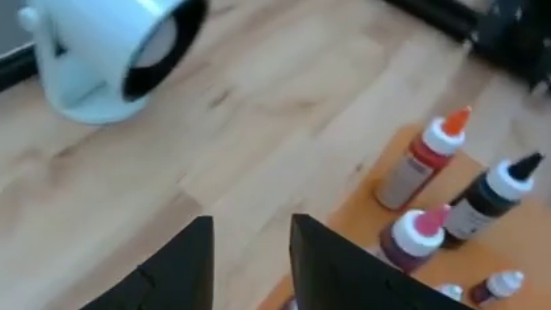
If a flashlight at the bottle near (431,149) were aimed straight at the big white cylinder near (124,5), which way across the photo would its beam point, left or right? left
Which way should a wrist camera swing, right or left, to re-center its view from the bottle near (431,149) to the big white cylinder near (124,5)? left
